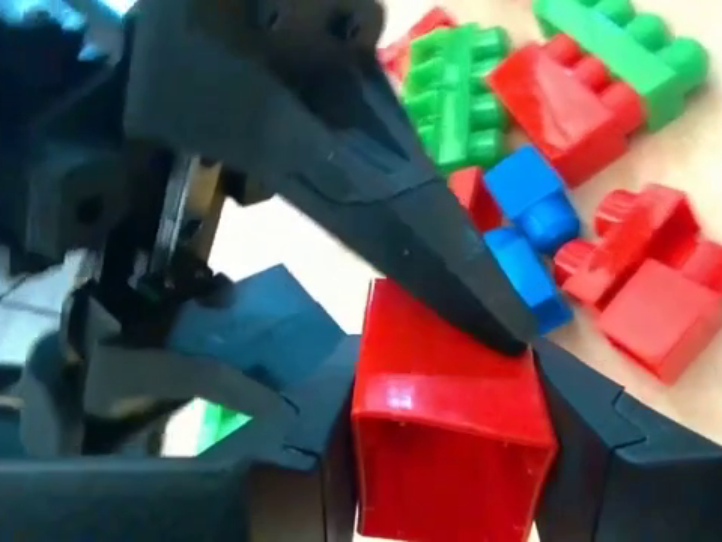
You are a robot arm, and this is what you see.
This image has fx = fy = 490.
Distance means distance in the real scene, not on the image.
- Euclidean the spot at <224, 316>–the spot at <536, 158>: 205 mm
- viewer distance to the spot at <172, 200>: 119 mm
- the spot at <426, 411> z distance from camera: 72 mm
